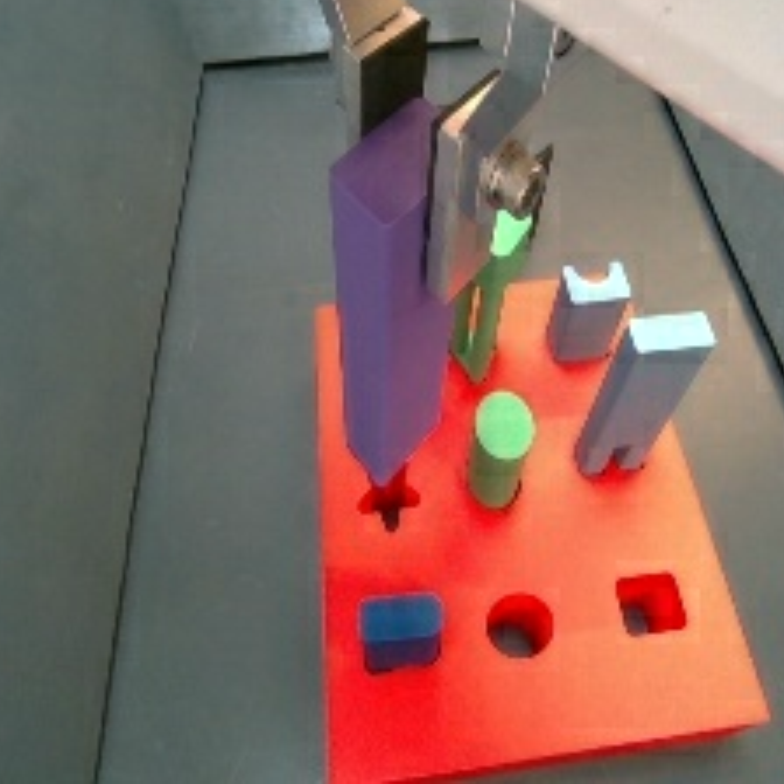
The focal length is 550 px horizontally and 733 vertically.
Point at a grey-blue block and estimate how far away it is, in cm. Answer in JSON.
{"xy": [659, 358], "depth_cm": 26.4}
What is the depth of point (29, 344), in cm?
36.4
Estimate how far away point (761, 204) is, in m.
0.469
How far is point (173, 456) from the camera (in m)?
0.407
